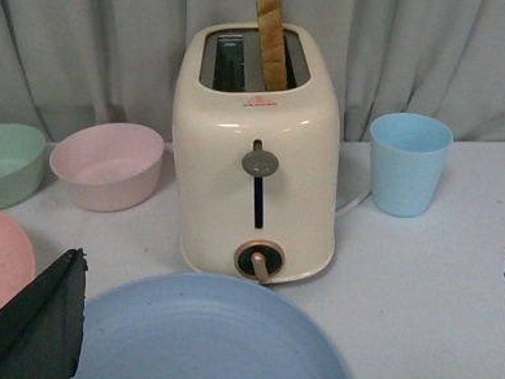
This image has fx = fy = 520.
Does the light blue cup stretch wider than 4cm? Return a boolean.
True
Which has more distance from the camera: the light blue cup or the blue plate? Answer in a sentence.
Of the blue plate and the light blue cup, the more distant from the viewpoint is the light blue cup.
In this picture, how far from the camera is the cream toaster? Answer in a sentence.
Looking through the camera, the cream toaster is about 34.1cm away.
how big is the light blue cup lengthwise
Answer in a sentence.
Along its longest axis, the light blue cup measures 10.2cm.
